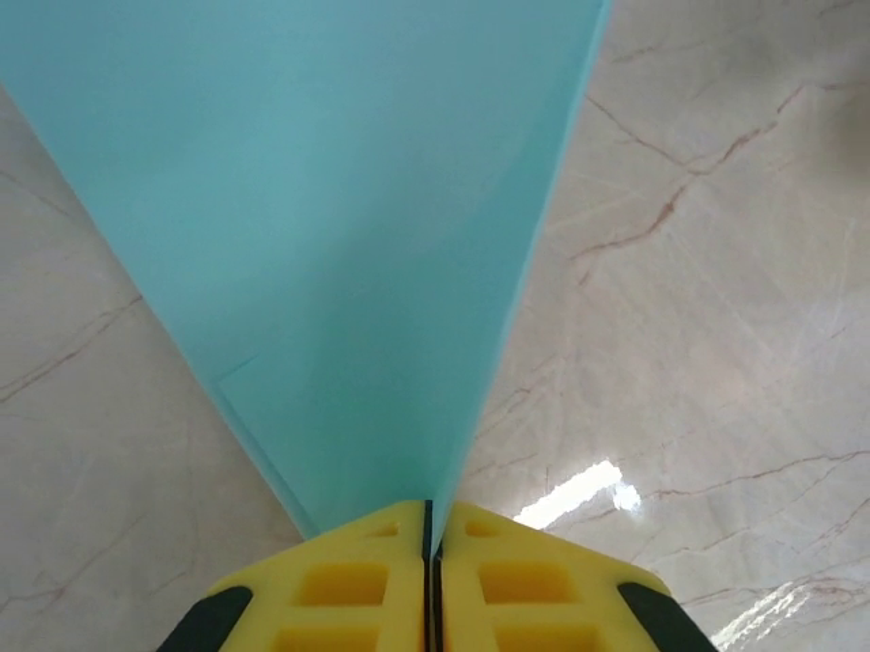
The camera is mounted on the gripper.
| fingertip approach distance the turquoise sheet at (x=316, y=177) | 2.5 centimeters |
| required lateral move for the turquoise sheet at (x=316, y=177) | Left |
